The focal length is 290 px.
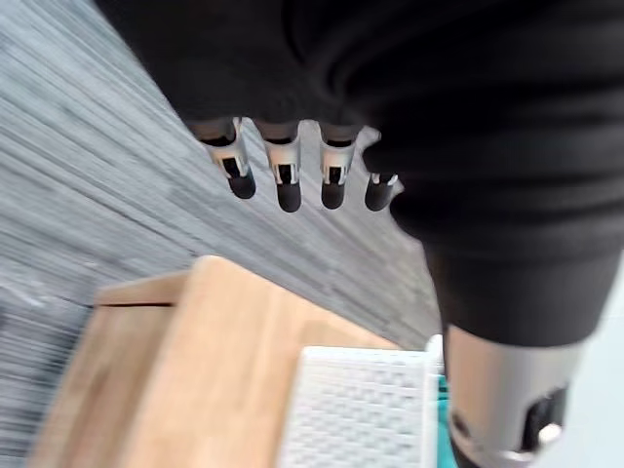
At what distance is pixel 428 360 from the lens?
0.256 m

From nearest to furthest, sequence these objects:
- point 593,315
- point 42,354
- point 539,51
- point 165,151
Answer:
point 539,51 < point 593,315 < point 42,354 < point 165,151

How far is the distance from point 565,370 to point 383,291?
0.980 metres

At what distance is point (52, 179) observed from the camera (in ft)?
1.708

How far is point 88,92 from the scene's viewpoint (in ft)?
1.891

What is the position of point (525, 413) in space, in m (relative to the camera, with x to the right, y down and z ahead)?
(0.061, 0.050, 0.087)

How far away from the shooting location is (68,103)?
21.82 inches

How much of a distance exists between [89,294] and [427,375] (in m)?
0.578

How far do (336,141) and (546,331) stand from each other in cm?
10.5

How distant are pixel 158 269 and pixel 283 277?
11.88 inches

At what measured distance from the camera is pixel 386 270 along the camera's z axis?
106.5 cm

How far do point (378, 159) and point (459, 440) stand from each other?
0.348 ft

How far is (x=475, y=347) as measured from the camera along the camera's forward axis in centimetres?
8.0

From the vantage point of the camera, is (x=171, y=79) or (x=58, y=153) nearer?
(x=171, y=79)

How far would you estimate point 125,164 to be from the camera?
0.598 m

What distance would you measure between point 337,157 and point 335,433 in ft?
0.831

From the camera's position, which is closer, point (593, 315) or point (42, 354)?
point (593, 315)

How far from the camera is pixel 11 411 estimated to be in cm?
43.8

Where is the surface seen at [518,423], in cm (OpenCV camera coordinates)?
(6.1, 5.5, 9.0)

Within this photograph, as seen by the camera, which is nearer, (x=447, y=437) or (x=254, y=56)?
(x=254, y=56)

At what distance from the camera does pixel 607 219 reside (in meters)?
0.052

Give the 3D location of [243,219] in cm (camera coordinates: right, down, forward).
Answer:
(-19.7, -6.5, 74.5)

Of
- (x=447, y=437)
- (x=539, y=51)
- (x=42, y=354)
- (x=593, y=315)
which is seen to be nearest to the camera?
(x=539, y=51)
